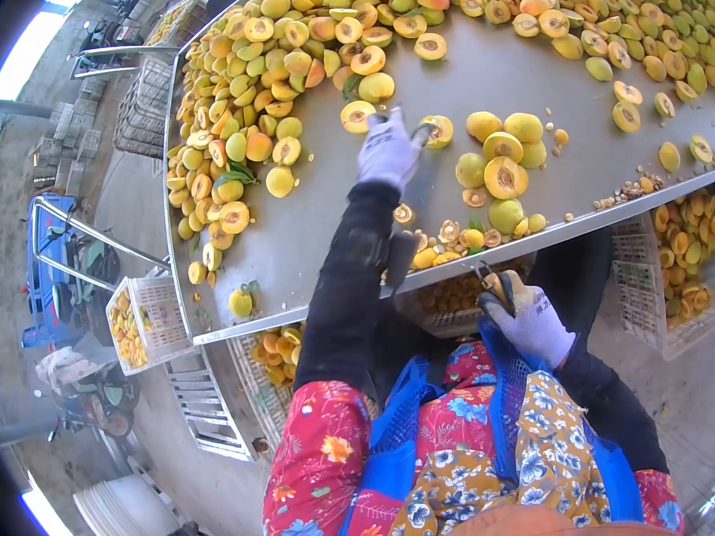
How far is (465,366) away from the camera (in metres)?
0.427

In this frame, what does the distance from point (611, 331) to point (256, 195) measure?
3.740 feet

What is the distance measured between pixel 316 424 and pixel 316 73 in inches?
23.40

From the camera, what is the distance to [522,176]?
0.358 meters

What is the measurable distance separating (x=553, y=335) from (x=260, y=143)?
621 mm

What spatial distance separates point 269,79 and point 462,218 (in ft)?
1.660

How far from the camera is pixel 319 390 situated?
0.266 m

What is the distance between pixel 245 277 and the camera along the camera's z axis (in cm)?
60.9

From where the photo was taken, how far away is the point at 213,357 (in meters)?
1.135

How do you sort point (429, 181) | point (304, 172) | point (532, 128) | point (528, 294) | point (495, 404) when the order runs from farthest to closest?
point (304, 172)
point (429, 181)
point (532, 128)
point (528, 294)
point (495, 404)

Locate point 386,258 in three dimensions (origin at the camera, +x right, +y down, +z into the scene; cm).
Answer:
(3.5, -1.2, 34.2)

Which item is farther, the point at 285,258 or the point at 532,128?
the point at 285,258

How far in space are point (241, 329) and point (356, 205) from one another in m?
0.401

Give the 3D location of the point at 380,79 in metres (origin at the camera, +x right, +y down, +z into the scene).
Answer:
(0.034, -0.354, 0.442)

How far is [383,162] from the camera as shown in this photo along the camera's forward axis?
33.6cm

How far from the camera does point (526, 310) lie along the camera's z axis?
0.957 feet

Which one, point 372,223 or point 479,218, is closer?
point 372,223

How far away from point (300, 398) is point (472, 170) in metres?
0.398

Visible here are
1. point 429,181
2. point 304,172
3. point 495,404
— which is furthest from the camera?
point 304,172

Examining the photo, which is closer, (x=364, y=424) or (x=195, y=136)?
(x=364, y=424)

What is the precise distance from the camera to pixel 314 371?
0.309 meters

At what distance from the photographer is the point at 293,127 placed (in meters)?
0.523

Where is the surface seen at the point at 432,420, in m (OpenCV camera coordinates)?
(0.078, 0.168, 0.270)
